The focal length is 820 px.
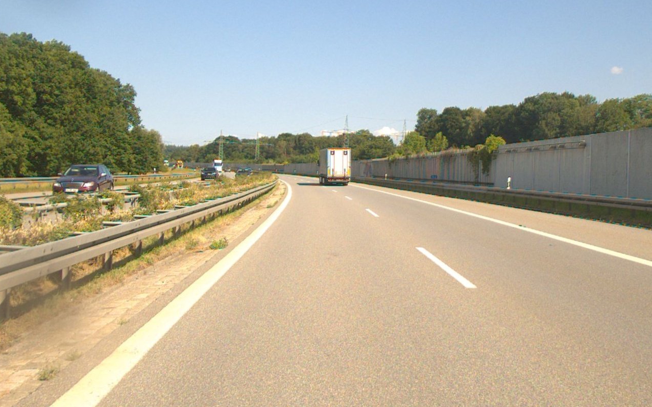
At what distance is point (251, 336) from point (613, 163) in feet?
89.1

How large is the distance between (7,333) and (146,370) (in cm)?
181

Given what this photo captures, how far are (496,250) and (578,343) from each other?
8.84 metres

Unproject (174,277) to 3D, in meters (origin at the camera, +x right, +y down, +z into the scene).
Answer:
(-2.22, 1.03, 12.19)

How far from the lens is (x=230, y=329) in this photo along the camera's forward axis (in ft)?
26.8

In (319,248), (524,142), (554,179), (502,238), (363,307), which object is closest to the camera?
(363,307)

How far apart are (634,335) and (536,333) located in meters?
0.92

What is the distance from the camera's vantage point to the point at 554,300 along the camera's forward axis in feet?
32.5

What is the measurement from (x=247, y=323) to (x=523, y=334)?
275 cm

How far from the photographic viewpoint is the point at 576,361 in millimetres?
6735

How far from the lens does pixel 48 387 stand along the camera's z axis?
234 inches

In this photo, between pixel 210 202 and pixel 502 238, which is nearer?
pixel 502 238

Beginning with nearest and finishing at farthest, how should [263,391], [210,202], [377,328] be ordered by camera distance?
[263,391] → [377,328] → [210,202]

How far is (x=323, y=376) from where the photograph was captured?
6281 mm

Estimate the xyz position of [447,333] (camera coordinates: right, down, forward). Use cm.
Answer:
(115, 117, 786)

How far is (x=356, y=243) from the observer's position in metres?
17.7

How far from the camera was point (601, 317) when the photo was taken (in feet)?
28.7

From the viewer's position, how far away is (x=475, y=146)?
5451 cm

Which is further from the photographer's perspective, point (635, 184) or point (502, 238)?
point (635, 184)

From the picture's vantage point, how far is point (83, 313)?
9.24 m

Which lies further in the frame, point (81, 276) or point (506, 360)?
point (81, 276)

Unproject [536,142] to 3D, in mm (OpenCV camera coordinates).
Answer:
(10831, -3015, 42141)

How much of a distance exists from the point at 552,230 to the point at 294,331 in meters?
15.0
